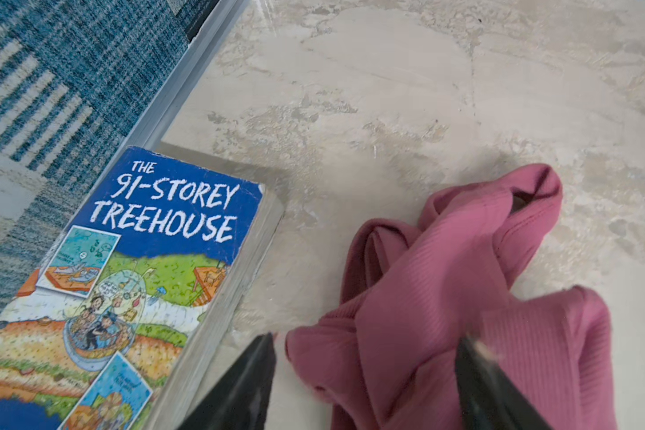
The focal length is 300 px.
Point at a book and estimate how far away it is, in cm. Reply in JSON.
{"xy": [79, 376], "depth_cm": 16.1}
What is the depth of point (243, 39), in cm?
31.6
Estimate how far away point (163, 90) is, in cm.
33.7
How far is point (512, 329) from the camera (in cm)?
10.4
